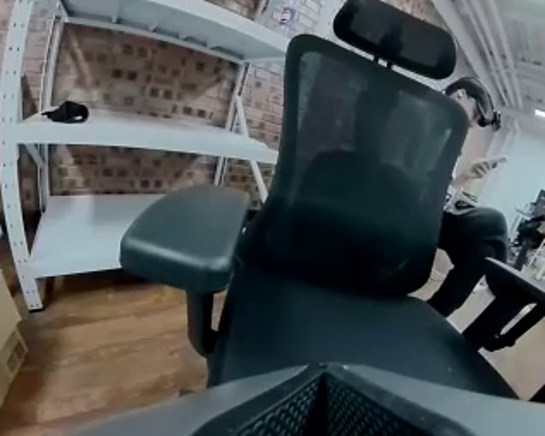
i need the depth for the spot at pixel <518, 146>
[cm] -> Its depth is about 369.7 cm.
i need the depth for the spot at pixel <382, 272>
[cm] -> Its depth is about 57.6 cm.
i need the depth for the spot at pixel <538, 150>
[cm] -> Its depth is about 337.5 cm.
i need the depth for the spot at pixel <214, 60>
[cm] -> Its depth is about 134.4 cm.
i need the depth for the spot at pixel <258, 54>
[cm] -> Its depth is about 112.3 cm.
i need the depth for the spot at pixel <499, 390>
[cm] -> Its depth is about 27.8 cm.
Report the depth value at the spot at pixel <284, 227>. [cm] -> Roughly 54.9 cm.
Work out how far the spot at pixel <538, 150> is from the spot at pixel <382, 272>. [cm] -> Straight line: 573.3 cm.
